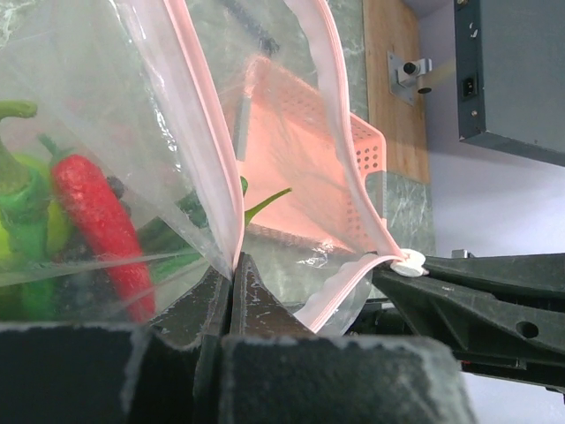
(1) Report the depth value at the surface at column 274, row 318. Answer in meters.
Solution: Around 0.083 m.
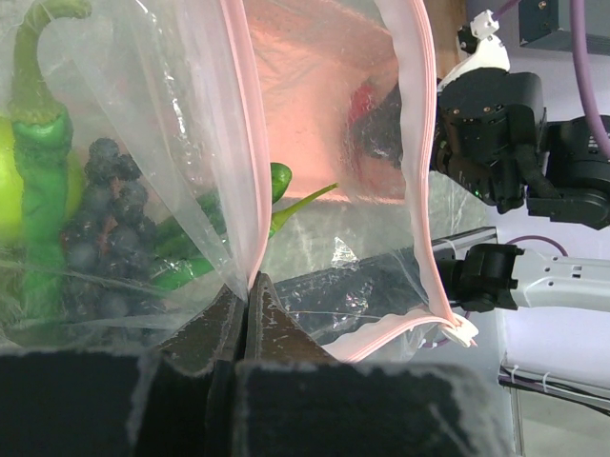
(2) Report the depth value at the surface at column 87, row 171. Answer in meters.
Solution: Around 0.243 m.
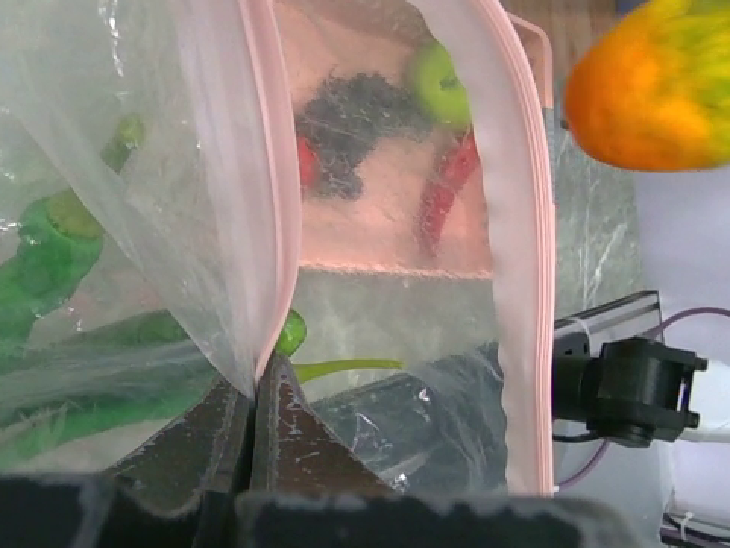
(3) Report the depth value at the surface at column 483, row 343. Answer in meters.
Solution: Around 0.626 m.
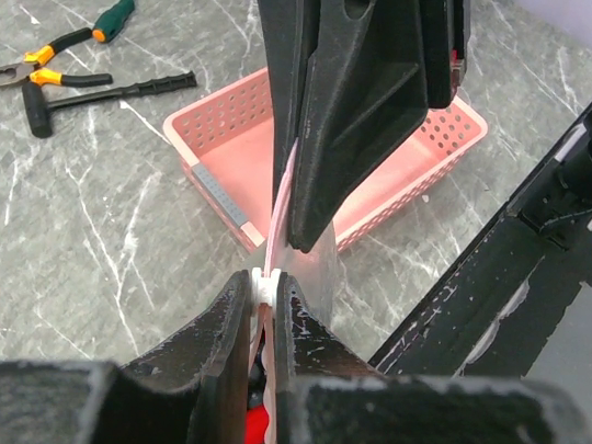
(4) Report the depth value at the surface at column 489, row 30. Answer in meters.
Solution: Around 0.739 m.
